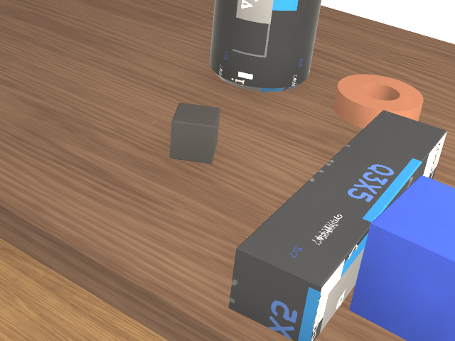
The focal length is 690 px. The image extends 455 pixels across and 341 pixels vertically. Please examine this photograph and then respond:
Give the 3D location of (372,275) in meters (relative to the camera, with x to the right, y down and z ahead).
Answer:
(0.072, 0.052, 0.344)

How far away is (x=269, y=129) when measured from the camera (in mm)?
529

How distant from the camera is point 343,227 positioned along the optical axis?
0.356 meters

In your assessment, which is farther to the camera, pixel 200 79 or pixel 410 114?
pixel 200 79

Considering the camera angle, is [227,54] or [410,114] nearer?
[410,114]

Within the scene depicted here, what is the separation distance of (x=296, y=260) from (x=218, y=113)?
0.575 ft

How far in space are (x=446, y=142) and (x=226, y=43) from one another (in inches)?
7.62

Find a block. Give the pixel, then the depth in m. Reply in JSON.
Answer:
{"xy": [194, 133], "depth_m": 0.465}

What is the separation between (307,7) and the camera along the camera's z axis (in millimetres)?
554

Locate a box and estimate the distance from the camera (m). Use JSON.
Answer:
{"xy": [329, 228], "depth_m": 0.355}

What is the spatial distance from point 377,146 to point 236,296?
0.488ft

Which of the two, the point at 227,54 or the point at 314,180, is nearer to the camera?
the point at 314,180

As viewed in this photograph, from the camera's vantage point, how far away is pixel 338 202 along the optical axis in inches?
14.81

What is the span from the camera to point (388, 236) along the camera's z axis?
1.080ft

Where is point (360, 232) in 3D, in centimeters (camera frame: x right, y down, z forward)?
(6.8, 3.2, 35.4)

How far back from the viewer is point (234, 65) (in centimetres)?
57.5

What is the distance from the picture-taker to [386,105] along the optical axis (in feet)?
1.774

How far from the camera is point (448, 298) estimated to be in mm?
322

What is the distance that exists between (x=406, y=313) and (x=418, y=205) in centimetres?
5.4
